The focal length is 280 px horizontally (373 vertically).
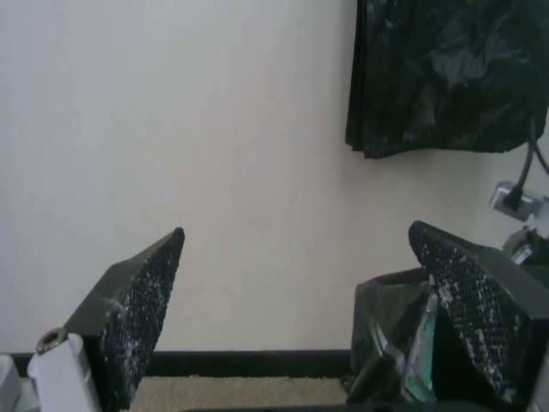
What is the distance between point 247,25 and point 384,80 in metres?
0.242

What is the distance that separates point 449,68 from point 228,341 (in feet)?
2.005

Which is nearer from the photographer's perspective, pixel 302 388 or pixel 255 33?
pixel 255 33

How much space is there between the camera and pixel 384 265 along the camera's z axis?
1.978ft

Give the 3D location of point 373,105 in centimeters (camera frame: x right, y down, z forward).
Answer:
(16.7, -13.1, 46.5)

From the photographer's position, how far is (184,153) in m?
0.552

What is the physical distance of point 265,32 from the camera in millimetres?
482

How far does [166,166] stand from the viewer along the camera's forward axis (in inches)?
22.06

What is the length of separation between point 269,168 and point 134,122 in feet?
0.884

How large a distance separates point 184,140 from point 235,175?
11.0 centimetres

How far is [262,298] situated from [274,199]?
0.180 metres

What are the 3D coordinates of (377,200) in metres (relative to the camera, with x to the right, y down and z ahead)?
(0.212, -0.014, 0.567)

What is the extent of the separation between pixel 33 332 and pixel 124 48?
0.591m

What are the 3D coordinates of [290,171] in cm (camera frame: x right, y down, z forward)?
(3.4, -5.7, 55.4)

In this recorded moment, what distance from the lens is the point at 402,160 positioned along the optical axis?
0.545 meters

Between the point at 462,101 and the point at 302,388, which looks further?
the point at 302,388

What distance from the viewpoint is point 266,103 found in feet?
1.700

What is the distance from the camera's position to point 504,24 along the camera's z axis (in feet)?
1.384

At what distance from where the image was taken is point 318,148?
539mm

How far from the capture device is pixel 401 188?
0.559 m
